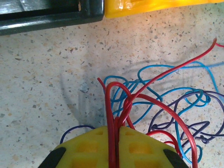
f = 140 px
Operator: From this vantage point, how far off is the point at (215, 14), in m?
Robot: 0.151
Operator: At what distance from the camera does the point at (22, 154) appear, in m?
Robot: 0.100
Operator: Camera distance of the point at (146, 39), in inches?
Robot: 5.1
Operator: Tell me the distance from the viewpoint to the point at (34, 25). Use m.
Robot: 0.077
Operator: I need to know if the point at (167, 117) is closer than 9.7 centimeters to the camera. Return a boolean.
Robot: False
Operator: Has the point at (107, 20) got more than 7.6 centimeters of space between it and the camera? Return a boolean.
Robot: True
